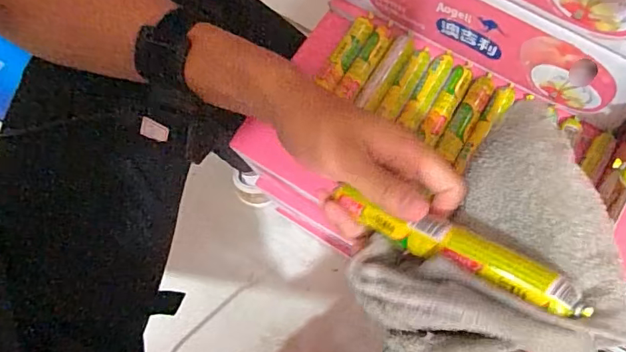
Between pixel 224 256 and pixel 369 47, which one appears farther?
pixel 224 256

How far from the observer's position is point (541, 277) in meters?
0.208

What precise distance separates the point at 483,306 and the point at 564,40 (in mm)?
293

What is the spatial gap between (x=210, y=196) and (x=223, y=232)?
0.069 metres

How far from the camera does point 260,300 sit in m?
0.842

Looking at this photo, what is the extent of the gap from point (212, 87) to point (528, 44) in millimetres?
291

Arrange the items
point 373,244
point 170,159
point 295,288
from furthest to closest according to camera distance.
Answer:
point 295,288
point 170,159
point 373,244

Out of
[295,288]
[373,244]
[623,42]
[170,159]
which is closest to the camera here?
[373,244]

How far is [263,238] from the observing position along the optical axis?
87.8cm

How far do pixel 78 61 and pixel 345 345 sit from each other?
589mm

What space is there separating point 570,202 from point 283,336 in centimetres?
67.2

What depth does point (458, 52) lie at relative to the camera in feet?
1.701

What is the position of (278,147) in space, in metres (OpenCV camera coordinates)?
(-0.035, -0.030, 0.539)

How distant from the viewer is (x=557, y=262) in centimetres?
22.2

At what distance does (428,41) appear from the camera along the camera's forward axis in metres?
0.532

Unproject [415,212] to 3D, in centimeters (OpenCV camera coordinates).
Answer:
(5.9, 2.1, 26.3)

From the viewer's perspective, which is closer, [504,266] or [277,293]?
[504,266]

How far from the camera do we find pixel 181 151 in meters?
0.510

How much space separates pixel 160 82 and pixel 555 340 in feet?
1.018

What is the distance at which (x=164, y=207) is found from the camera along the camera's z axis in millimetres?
523

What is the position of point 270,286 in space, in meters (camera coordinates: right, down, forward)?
(-0.072, 0.198, 0.845)

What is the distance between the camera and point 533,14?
399mm
